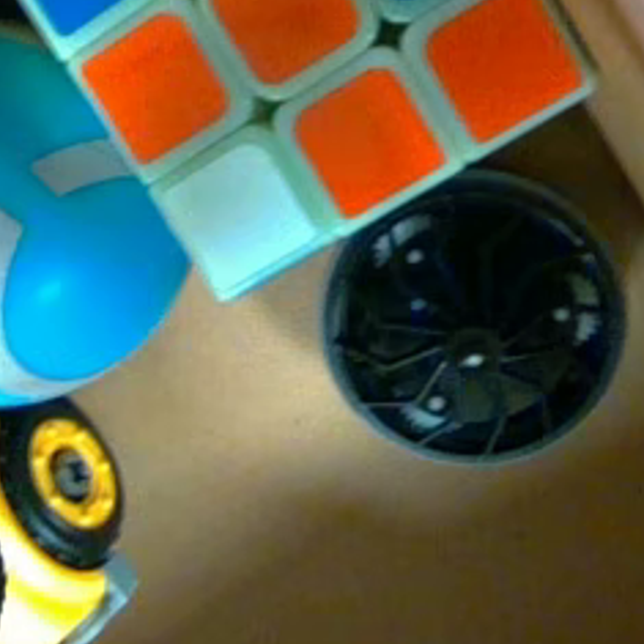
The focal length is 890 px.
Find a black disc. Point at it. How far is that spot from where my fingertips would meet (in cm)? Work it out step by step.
Where the fingertips would meet: pixel (364, 547), depth ≈ 9.5 cm
Black disc: pixel (472, 300), depth ≈ 14.8 cm
Forward = object depth − fingertip depth = 14.8 − 9.5 = 5.3 cm
Right of the fingertips ≈ 1.7 cm
Down from the fingertips ≈ -2.3 cm
Straight-line distance = √(forward² + right² + down²) = √(5.3² + 1.7² + (-2.3)²) = 6.0 cm
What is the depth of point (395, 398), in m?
0.15
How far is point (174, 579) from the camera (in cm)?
19.7
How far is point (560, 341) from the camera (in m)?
0.15
